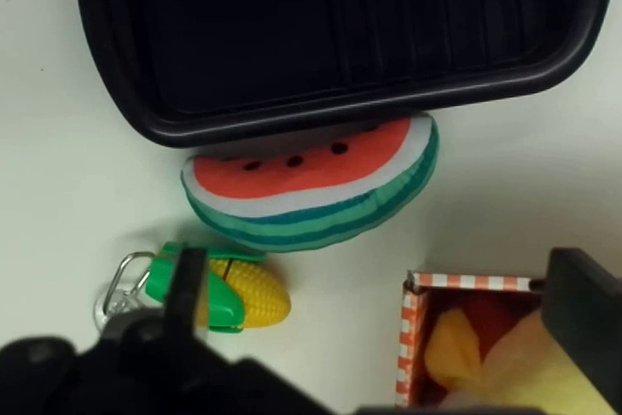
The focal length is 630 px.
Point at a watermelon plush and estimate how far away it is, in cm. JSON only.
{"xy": [294, 202], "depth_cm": 29.5}
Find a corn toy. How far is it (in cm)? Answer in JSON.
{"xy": [248, 296], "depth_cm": 33.1}
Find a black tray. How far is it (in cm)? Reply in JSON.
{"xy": [302, 4], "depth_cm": 33.2}
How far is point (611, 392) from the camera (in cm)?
13.0
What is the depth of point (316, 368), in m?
0.37
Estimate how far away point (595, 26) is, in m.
0.29
